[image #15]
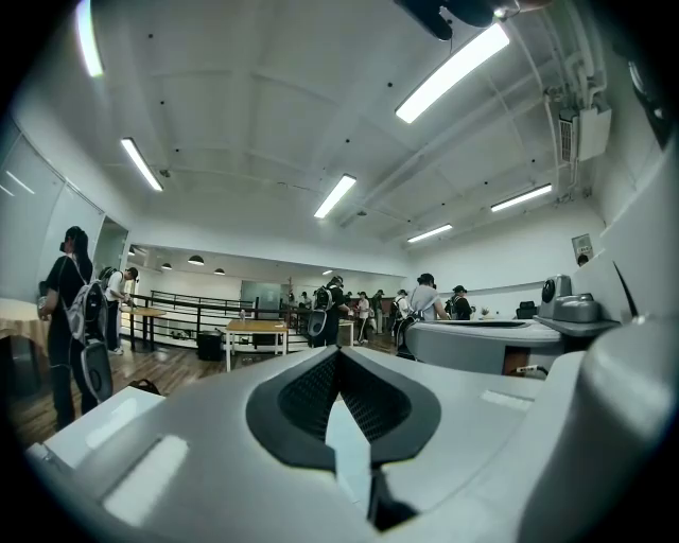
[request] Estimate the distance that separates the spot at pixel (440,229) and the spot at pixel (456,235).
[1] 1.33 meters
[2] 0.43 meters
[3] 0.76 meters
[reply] [1]
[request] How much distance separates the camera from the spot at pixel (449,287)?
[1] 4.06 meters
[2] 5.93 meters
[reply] [1]
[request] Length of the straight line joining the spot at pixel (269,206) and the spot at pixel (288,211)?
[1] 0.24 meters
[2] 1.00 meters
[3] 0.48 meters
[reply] [3]
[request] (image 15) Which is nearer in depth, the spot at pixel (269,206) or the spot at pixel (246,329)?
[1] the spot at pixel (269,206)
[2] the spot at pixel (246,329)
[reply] [2]
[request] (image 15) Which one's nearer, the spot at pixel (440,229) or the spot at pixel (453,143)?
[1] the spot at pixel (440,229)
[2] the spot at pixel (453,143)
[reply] [2]
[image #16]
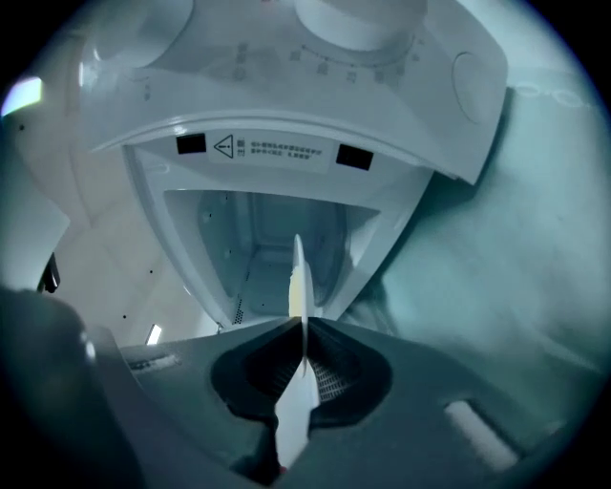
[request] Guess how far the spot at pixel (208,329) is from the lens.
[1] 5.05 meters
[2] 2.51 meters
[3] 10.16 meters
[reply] [2]
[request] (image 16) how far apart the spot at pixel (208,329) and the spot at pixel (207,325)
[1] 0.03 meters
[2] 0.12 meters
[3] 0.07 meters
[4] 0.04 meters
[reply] [2]
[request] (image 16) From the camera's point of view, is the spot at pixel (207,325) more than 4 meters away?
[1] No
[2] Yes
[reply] [1]
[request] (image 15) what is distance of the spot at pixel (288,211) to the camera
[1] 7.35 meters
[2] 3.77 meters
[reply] [2]
